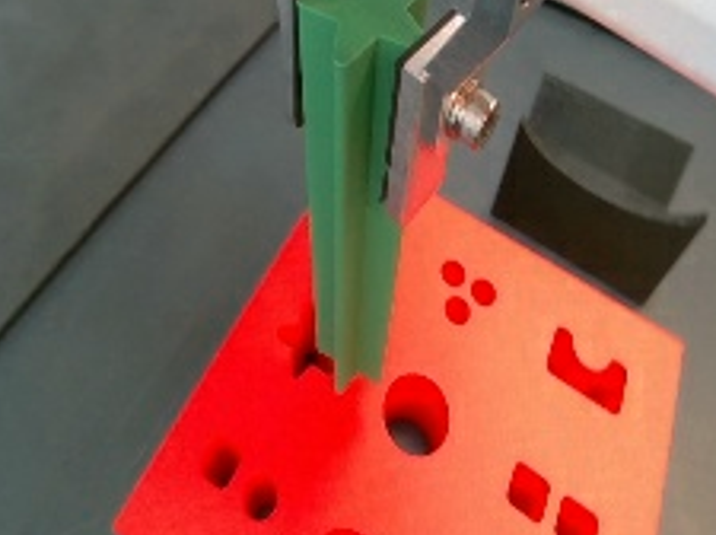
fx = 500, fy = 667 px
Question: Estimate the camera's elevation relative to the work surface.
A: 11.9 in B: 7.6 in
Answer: A

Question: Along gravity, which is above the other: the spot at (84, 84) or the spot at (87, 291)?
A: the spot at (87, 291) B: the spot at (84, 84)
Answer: B

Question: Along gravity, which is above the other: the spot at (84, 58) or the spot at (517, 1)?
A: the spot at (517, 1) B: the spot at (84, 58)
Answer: A

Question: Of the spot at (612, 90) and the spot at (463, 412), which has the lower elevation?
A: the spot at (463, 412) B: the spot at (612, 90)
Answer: B

